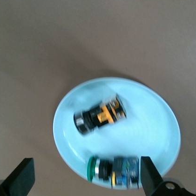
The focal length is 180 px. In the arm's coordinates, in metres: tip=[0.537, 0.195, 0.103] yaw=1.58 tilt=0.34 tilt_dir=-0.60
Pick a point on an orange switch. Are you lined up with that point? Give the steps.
Orange switch: pixel (99, 117)
Spot straight below the gripper: (102, 120)
Offset right in the image: about -0.005 m
Offset up in the image: about 0.005 m
Image right, in the arm's axes = (cos(yaw), sin(yaw)) = (cos(1.58), sin(1.58)) = (-0.009, 1.000)
Image up, in the arm's axes = (-sin(yaw), cos(yaw)) = (-1.000, -0.009)
Move = offset right * image right + offset up * image up = -0.005 * (-0.009, 1.000) + 0.005 * (-1.000, -0.009) = (-0.005, -0.005) m
Goal = tip + move = (0.537, 0.195) + (-0.005, -0.005) = (0.532, 0.190) m
Length of the move = sqrt((-0.005)^2 + (-0.005)^2) = 0.007 m
Lined up (within 0.02 m)? 0.007 < 0.02, so yes
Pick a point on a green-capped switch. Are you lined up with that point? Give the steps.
Green-capped switch: pixel (113, 170)
Spot straight below the gripper: (102, 120)
Offset right in the image: about 0.014 m
Offset up in the image: about -0.087 m
Image right, in the arm's axes = (cos(yaw), sin(yaw)) = (cos(1.58), sin(1.58)) = (-0.009, 1.000)
Image up, in the arm's axes = (-sin(yaw), cos(yaw)) = (-1.000, -0.009)
Move = offset right * image right + offset up * image up = 0.014 * (-0.009, 1.000) + (-0.087) * (-1.000, -0.009) = (0.087, 0.015) m
Goal = tip + move = (0.537, 0.195) + (0.087, 0.015) = (0.624, 0.210) m
Length of the move = sqrt(0.087^2 + 0.015^2) = 0.088 m
Lined up (within 0.02 m)? 0.088 >= 0.02, so no
